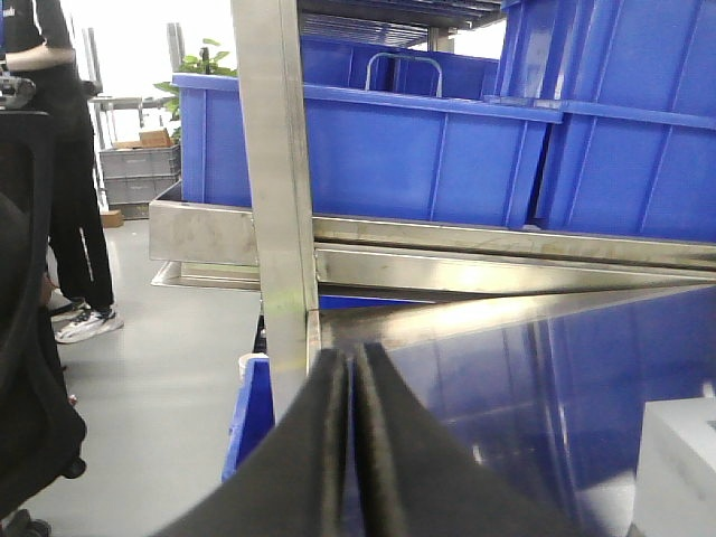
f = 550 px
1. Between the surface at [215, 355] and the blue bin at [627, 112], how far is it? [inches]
71.3 inches
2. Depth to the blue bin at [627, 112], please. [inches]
26.3 inches
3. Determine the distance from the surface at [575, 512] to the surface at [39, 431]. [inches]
36.9 inches
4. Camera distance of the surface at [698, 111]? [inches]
27.3 inches
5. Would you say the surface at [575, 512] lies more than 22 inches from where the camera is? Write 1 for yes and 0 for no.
0
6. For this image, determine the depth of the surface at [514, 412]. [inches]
16.4 inches
